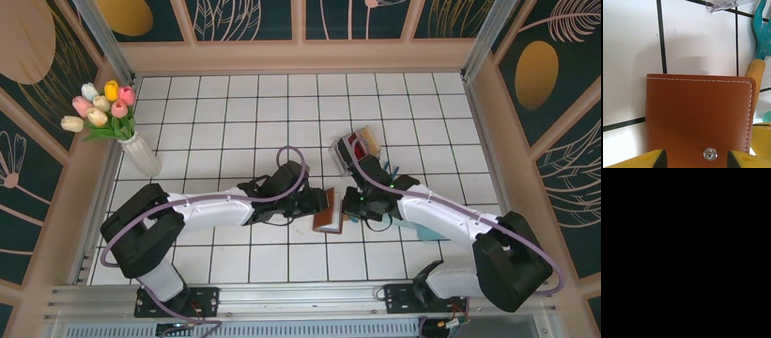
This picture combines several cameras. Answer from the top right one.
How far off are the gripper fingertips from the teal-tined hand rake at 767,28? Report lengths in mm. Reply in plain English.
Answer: The teal-tined hand rake at 767,28 is 204 millimeters away.
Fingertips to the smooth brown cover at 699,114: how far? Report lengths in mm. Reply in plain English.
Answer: That's about 27 millimeters.
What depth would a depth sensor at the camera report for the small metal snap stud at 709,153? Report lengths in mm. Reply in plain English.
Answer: It's 107 millimeters away.
